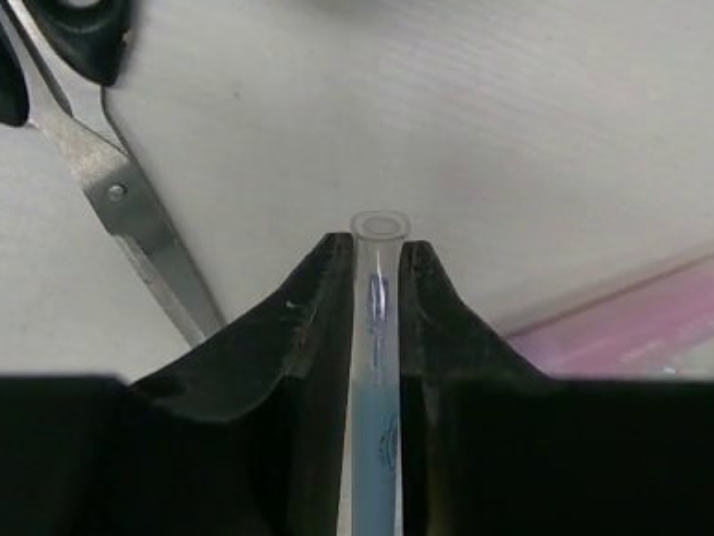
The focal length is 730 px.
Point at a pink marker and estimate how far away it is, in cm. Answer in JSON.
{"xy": [637, 329], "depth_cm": 21.0}
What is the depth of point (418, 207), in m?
0.199
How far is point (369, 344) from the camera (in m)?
0.162
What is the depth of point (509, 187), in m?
0.203
